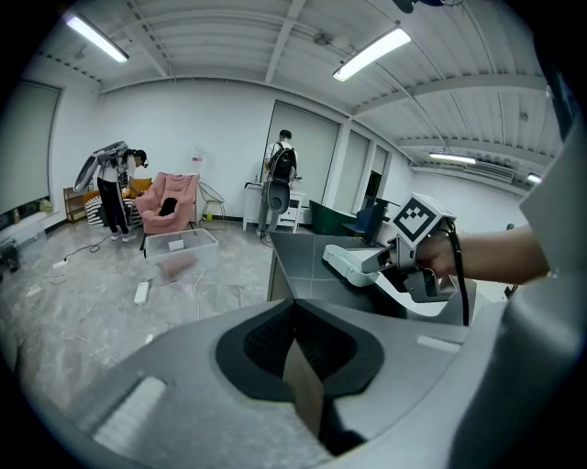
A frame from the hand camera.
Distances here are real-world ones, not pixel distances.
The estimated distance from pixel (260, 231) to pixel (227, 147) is one hundred sixty-seven centimetres.
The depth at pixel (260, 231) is two hundred sixteen centimetres.
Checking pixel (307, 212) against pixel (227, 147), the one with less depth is pixel (227, 147).
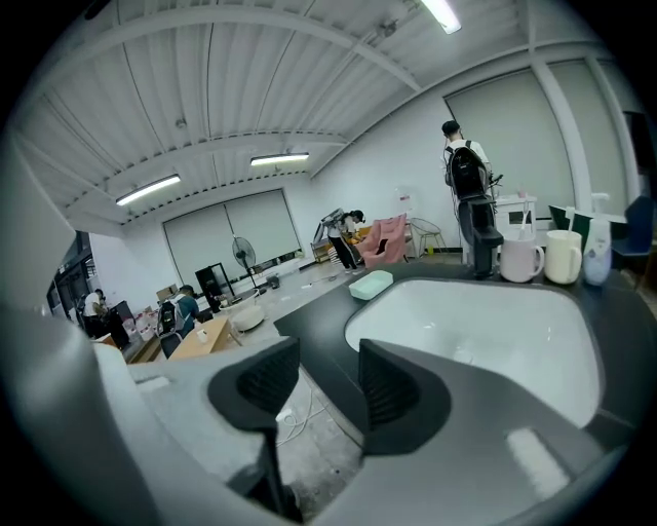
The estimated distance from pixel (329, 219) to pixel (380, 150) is one hundred eighty-five centimetres.
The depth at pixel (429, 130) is one hundred eighty-three centimetres.
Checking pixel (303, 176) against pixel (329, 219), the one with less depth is pixel (329, 219).
